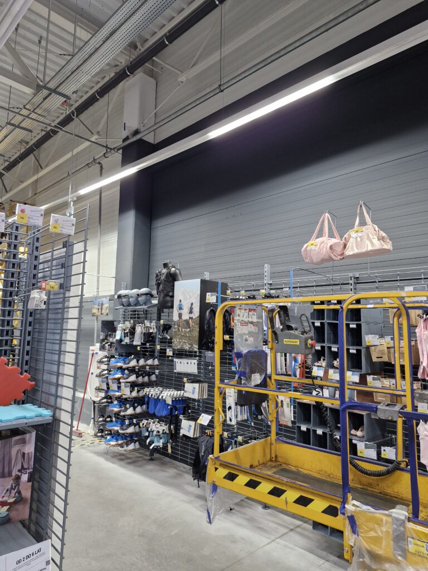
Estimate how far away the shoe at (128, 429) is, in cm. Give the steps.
Edges: (118, 430), (138, 428)
True size parallel to the image plane ≈ 26.4 cm
Apparent size = √((138 - 118)² + (430 - 428)²) = 20 px
Focal length ≈ 380 px
Depth = focal length × true size / apparent size = 380 × 26.4 / 20 = 501.6 cm
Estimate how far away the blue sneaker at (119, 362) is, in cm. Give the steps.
Edges: (110, 360), (127, 360)
True size parallel to the image plane ≈ 25.0 cm
Apparent size = 127 - 110 = 17 px
Depth = focal length × true size / apparent size = 380 × 25.0 / 17 = 558.8 cm
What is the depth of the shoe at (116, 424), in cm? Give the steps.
Edges: (106, 423), (124, 425)
True size parallel to the image plane ≈ 25.2 cm
Apparent size = √((124 - 106)² + (425 - 423)²) = 18 px
Depth = focal length × true size / apparent size = 380 × 25.2 / 18 = 532.0 cm
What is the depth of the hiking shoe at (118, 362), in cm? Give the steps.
Edges: (110, 360), (127, 360)
True size parallel to the image plane ≈ 25.0 cm
Apparent size = 127 - 110 = 17 px
Depth = focal length × true size / apparent size = 380 × 25.0 / 17 = 558.8 cm
